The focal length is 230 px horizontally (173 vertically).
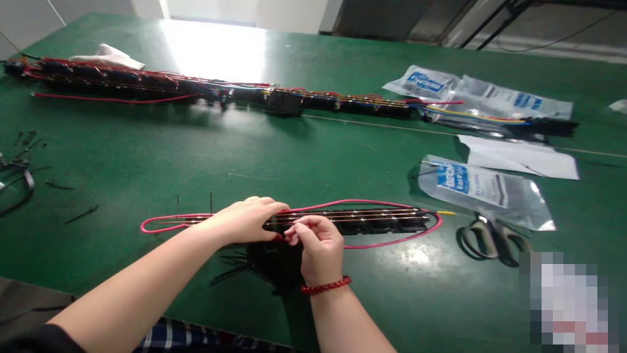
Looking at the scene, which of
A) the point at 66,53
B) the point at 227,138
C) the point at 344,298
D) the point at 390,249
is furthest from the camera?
the point at 66,53

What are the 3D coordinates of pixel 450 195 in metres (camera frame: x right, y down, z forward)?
(0.239, 0.048, 0.511)

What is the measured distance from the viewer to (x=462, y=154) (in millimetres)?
644

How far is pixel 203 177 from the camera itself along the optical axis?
42.5cm

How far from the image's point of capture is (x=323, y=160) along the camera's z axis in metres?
0.530

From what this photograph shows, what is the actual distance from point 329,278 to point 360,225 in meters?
0.145

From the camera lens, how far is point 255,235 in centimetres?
29.7

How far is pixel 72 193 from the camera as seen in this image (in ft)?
1.084

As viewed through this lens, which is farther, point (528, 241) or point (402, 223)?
point (528, 241)

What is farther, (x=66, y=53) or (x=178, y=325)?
(x=66, y=53)

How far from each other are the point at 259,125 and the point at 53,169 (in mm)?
486

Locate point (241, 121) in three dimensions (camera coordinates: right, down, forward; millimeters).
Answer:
(-185, -191, 567)

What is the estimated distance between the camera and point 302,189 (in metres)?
0.465

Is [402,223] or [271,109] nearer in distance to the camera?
[402,223]

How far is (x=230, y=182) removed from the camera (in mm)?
433

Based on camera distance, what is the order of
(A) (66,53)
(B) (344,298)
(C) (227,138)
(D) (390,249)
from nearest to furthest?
1. (B) (344,298)
2. (D) (390,249)
3. (C) (227,138)
4. (A) (66,53)

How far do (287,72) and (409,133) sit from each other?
44.1 cm

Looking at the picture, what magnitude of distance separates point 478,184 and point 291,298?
0.445 m

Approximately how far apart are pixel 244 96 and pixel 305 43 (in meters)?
0.450

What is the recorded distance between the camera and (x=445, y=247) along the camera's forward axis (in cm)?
46.1

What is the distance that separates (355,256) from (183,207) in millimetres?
320

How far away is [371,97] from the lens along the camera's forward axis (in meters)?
0.665

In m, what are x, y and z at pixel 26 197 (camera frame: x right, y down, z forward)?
(-0.555, 0.054, 0.302)
